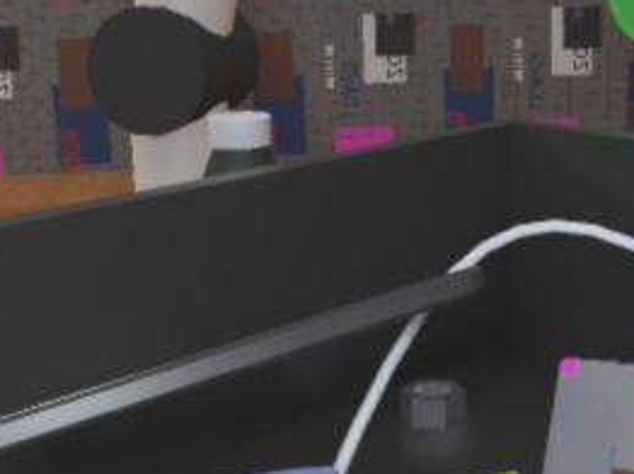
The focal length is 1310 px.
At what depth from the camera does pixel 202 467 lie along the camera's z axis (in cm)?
55.6

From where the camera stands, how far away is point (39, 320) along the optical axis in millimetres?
500

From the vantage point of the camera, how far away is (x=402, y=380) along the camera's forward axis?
2.082 ft

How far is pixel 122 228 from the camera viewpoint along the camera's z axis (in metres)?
0.517

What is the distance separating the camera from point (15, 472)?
1.656ft

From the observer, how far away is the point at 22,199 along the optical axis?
43.07 inches

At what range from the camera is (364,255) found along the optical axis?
0.604 m
